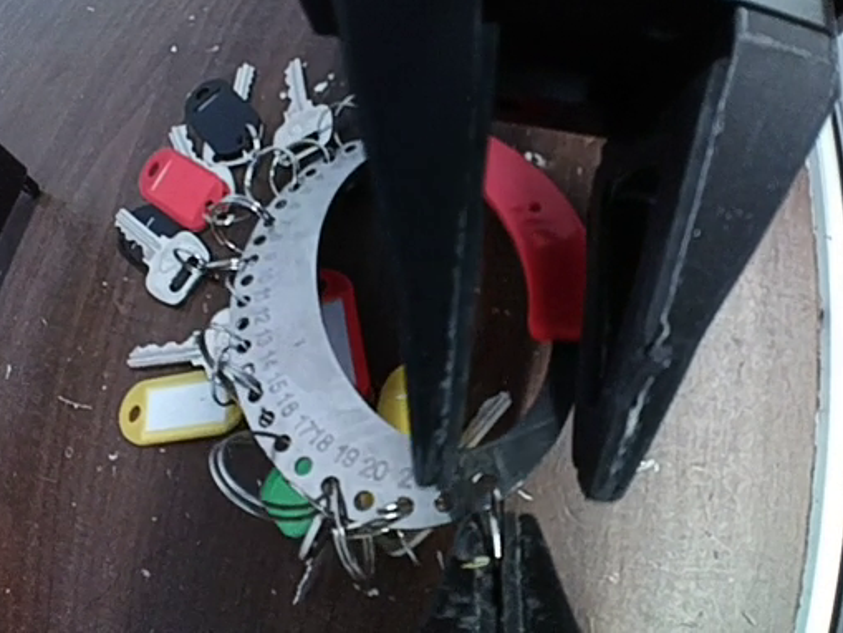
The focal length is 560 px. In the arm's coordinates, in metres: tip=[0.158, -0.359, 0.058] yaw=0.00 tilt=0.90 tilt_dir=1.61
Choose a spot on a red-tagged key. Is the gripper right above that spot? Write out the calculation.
Red-tagged key: at (176, 184)
Where the gripper would land: (513, 530)
Gap right in the picture ≈ -0.119 m
Gap up in the picture ≈ 0.106 m
Picture right, in the arm's axes = (cos(yaw), sin(yaw)) = (cos(0.00), sin(0.00)) = (1.000, 0.000)
Picture up, in the arm's axes = (-sin(yaw), cos(yaw)) = (0.000, 1.000)
Move = gap right · picture right + gap up · picture up = -0.119 · (1.000, 0.000) + 0.106 · (0.000, 1.000) = (-0.119, 0.106) m
Goal = tip + move = (0.158, -0.359) + (-0.119, 0.106) = (0.039, -0.253) m
Length of the move = √((-0.119)² + 0.106²) = 0.159 m
Lined up (within 0.02 m)? 0.159 ≥ 0.02, so no
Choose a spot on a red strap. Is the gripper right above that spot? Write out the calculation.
Red strap: at (544, 227)
Where the gripper would land: (513, 530)
Gap right in the picture ≈ 0.010 m
Gap up in the picture ≈ 0.068 m
Picture right, in the arm's axes = (cos(yaw), sin(yaw)) = (cos(0.00), sin(0.00)) = (1.000, 0.000)
Picture up, in the arm's axes = (-sin(yaw), cos(yaw)) = (0.000, 1.000)
Move = gap right · picture right + gap up · picture up = 0.010 · (1.000, 0.000) + 0.068 · (0.000, 1.000) = (0.010, 0.068) m
Goal = tip + move = (0.158, -0.359) + (0.010, 0.068) = (0.168, -0.291) m
Length of the move = √(0.010² + 0.068²) = 0.069 m
Lined up (within 0.02 m)? 0.069 ≥ 0.02, so no
